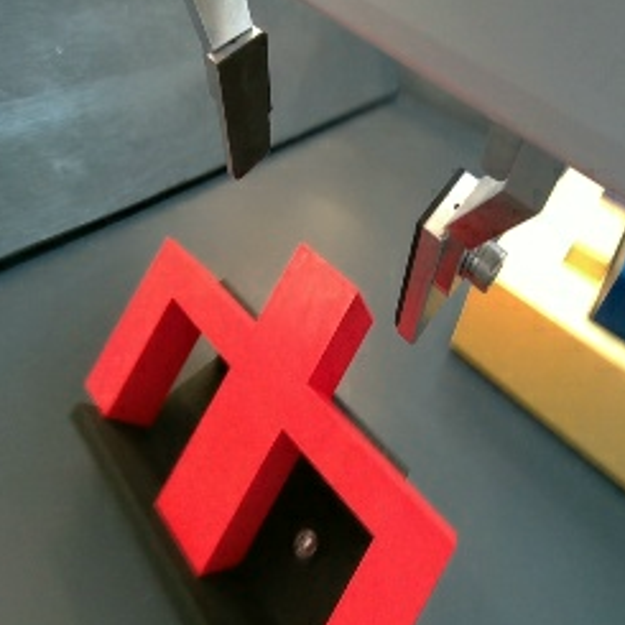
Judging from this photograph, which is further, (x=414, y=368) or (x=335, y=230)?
(x=335, y=230)

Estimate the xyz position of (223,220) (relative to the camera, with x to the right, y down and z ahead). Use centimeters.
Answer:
(-7.6, -5.8, 33.4)

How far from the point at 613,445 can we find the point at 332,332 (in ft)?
0.597

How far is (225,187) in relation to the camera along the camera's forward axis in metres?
0.365

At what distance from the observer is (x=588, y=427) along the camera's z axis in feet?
0.751

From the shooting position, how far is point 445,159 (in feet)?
1.505

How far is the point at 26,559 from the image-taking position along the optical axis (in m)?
0.168

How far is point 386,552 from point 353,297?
2.60 inches

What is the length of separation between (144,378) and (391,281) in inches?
7.68

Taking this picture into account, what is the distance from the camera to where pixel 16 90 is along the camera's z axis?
27.8cm

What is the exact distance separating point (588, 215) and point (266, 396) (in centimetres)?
27.9

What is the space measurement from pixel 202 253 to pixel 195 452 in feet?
0.558

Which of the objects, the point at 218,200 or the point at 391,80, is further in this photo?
the point at 391,80

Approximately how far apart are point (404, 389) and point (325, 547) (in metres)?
0.098

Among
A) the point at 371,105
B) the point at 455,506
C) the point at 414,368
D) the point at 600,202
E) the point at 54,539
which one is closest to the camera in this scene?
the point at 54,539

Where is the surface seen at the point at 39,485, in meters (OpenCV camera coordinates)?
(-0.132, 0.063, 0.187)

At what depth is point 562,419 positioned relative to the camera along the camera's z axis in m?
0.238

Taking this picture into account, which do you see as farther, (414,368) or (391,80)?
(391,80)

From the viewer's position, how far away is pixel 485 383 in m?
0.264

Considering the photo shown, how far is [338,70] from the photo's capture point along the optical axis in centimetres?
48.3

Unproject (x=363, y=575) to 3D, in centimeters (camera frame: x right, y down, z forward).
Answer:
(1.6, 6.3, 12.7)

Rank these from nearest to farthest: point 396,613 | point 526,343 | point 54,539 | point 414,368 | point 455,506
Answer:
point 396,613
point 54,539
point 455,506
point 526,343
point 414,368

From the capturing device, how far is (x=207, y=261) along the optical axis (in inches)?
11.83
